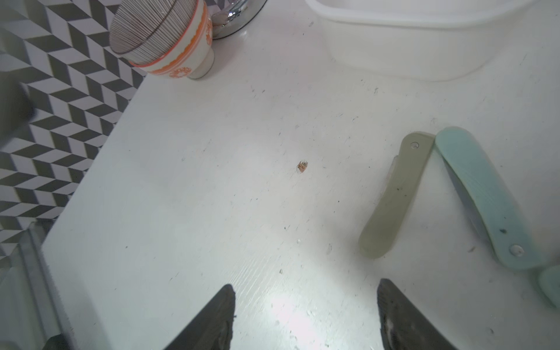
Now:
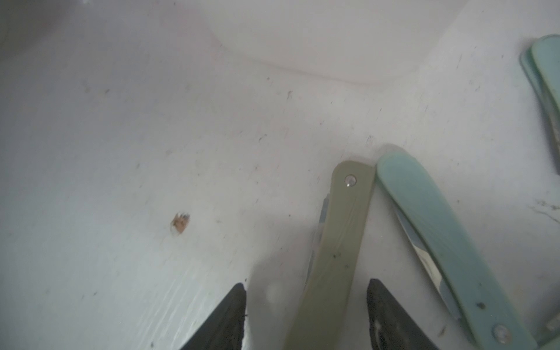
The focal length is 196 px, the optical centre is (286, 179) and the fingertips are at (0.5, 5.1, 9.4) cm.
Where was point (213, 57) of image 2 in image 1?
[326, 68]
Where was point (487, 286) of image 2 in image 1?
[510, 219]
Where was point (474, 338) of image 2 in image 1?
[495, 253]
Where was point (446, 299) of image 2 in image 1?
[477, 227]
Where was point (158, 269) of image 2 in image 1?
[289, 190]
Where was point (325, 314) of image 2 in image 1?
[387, 222]
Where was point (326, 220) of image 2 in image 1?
[394, 168]
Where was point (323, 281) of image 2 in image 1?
[388, 203]
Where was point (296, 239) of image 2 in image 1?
[372, 181]
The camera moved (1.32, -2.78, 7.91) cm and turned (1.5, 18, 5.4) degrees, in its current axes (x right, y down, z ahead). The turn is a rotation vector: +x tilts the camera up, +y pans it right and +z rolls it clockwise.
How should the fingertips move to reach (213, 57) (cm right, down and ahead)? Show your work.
In image 1: (326, 68)
Lens distortion: small
Corrected for the turn = (326, 68) rotated by (-1.5, -18, -5.4) degrees = (254, 75)
Parallax in x = 254 - 213 = 41 px
Pixels from centre = 254 - 286 = -32 px
Depth = (focal length * move right - pixels from centre * move ahead) / parallax = (196 * 1.32 - (-32) * 7.91) / 41 = (258.72 - (-253.12)) / 41 = 511.84 / 41 = 12.5 cm
Right of the camera ~ -4.7 cm
Down from the camera ~ -7.3 cm
From the fingertips = (right, down, depth) - fingertips = (-4.7, -7.3, 12.5) - (0.5, 5.1, 9.4) = (-5.2, -12.4, 3.1) cm
Would the fingertips close on that exact spot? no
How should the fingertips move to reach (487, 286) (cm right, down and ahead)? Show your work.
In image 1: (510, 219)
Lens distortion: small
Corrected for the turn = (510, 219) rotated by (-1.5, -18, -5.4) degrees = (406, 200)
Parallax in y = 200 - 286 = -86 px
Pixels from centre = 200 - 179 = 21 px
Depth = (focal length * move down - pixels from centre * move ahead) / parallax = (196 * (-2.78) - 21 * 7.91) / (-86) = (-544.88 - 166.11) / (-86) = -710.99 / (-86) = 8.3 cm
Right of the camera ~ 8.5 cm
Down from the camera ~ 4.2 cm
From the fingertips = (right, down, depth) - fingertips = (8.5, 4.2, 8.3) - (0.5, 5.1, 9.4) = (8.0, -0.9, -1.1) cm
Would the fingertips close on that exact spot? no
